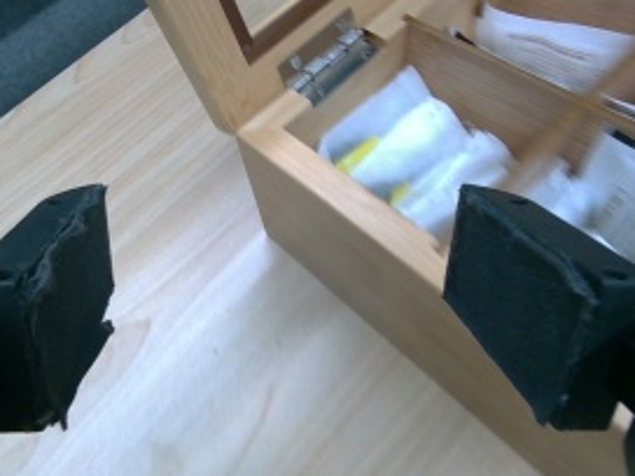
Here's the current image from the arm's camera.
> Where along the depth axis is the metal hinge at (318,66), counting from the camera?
Around 18.7 centimetres
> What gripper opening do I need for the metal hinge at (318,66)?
Around 1.8 centimetres
